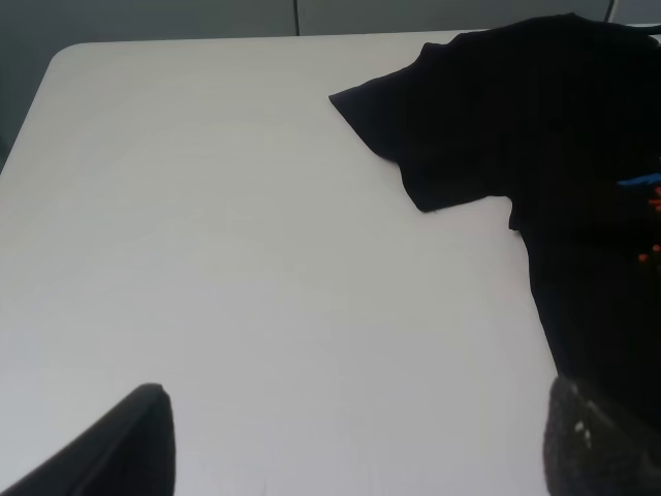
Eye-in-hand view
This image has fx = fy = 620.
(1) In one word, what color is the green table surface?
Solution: White
(2) The point @ x=434, y=114 or point x=217, y=474, farther from camera?
Solution: the point @ x=434, y=114
(3) From where this photo was taken, how far away is point x=191, y=440?
Solution: 35.8 centimetres
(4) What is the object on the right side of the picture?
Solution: It is a black piece of cloth, possibly a garment.
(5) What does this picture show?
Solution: A black piece of fabric with some colored markings lies on the right side of a plain white table, with dark gripper parts visible in the bottom corners.
